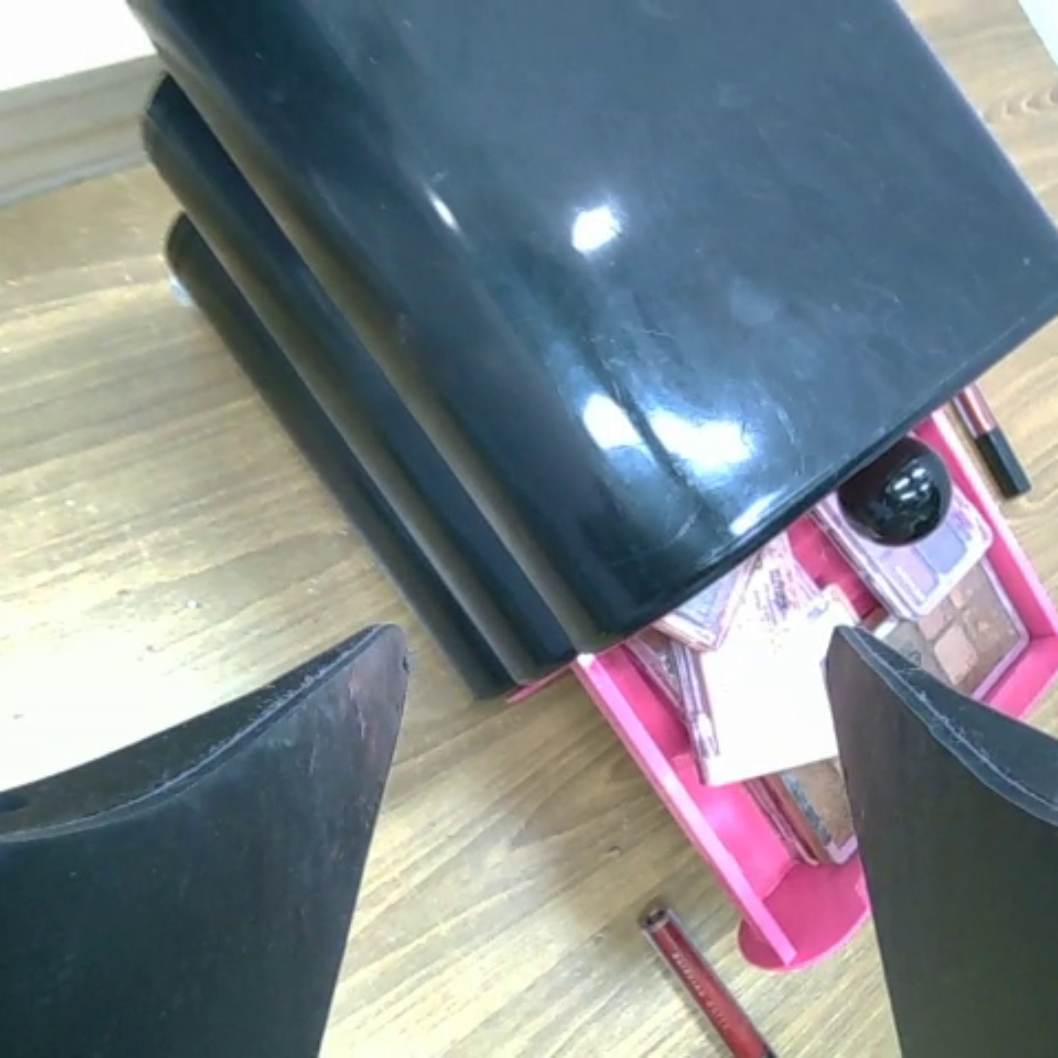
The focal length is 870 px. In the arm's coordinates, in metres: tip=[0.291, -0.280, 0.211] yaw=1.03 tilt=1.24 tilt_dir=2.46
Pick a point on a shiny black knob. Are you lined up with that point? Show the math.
Shiny black knob: at (898, 494)
Spot straight below the gripper: (432, 752)
Gap right in the image ≈ 0.090 m
Gap up in the image ≈ 0.054 m
Image right, in the arm's axes = (cos(yaw), sin(yaw)) = (cos(1.03), sin(1.03)) = (0.515, 0.857)
Image up, in the arm's axes = (-sin(yaw), cos(yaw)) = (-0.857, 0.515)
Move = gap right × image right + gap up × image up = 0.090 × (0.515, 0.857) + 0.054 × (-0.857, 0.515) = (0.000, 0.105) m
Target = tip + move = (0.291, -0.280) + (0.000, 0.105) = (0.291, -0.175) m
Length of the move = √(0.000² + 0.105²) = 0.105 m
Lined up (within 0.02 m)? 0.105 ≥ 0.02, so no
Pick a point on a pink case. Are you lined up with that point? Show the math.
Pink case: at (801, 909)
Spot straight below the gripper: (432, 752)
Gap right in the image ≈ 0.106 m
Gap up in the image ≈ -0.052 m
Image right, in the arm's axes = (cos(yaw), sin(yaw)) = (cos(1.03), sin(1.03)) = (0.515, 0.857)
Image up, in the arm's axes = (-sin(yaw), cos(yaw)) = (-0.857, 0.515)
Move = gap right × image right + gap up × image up = 0.106 × (0.515, 0.857) + (-0.052) × (-0.857, 0.515) = (0.099, 0.064) m
Target = tip + move = (0.291, -0.280) + (0.099, 0.064) = (0.390, -0.216) m
Length of the move = √(0.099² + 0.064²) = 0.118 m
Lined up (within 0.02 m)? 0.118 ≥ 0.02, so no
